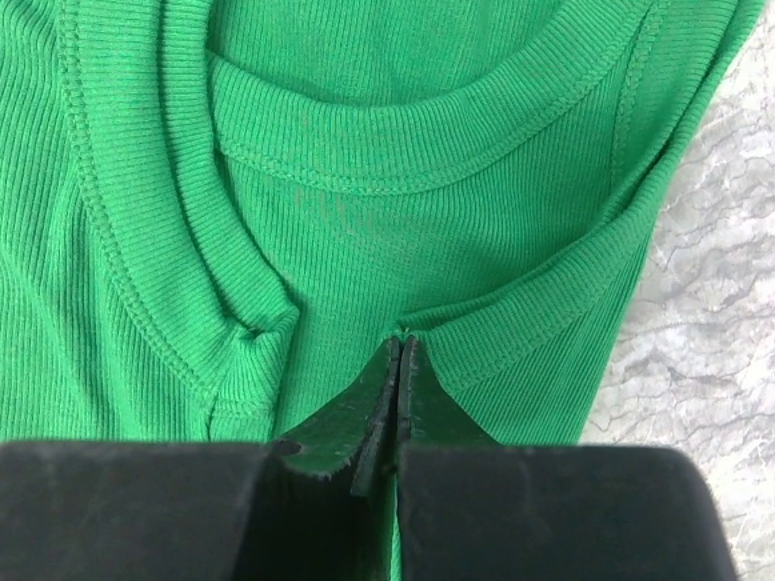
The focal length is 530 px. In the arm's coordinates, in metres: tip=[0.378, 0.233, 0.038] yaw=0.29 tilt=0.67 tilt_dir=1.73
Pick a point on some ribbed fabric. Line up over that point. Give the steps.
Ribbed fabric: pixel (255, 175)
Spot straight below the gripper: (399, 338)
Offset right in the image ≈ -0.040 m
Offset up in the image ≈ 0.050 m
Image right, in the arm's axes = (cos(yaw), sin(yaw)) = (cos(0.29), sin(0.29)) = (0.958, 0.286)
Image up, in the arm's axes = (-sin(yaw), cos(yaw)) = (-0.286, 0.958)
Move = offset right × image right + offset up × image up = -0.040 × (0.958, 0.286) + 0.050 × (-0.286, 0.958) = (-0.053, 0.036) m
Target = tip + move = (0.378, 0.233) + (-0.053, 0.036) = (0.325, 0.269) m
Distance to move = √((-0.053)² + 0.036²) = 0.064 m
Lined up before the move (within 0.02 m)? 0.064 ≥ 0.02, so no
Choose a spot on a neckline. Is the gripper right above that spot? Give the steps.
Neckline: pixel (408, 148)
Spot straight below the gripper: (399, 338)
Offset right in the image ≈ 0.002 m
Offset up in the image ≈ 0.057 m
Image right, in the arm's axes = (cos(yaw), sin(yaw)) = (cos(0.29), sin(0.29)) = (0.958, 0.286)
Image up, in the arm's axes = (-sin(yaw), cos(yaw)) = (-0.286, 0.958)
Move = offset right × image right + offset up × image up = 0.002 × (0.958, 0.286) + 0.057 × (-0.286, 0.958) = (-0.014, 0.055) m
Target = tip + move = (0.378, 0.233) + (-0.014, 0.055) = (0.364, 0.288) m
Distance to move = √((-0.014)² + 0.055²) = 0.057 m
Lined up (within 0.02 m)? 0.057 ≥ 0.02, so no
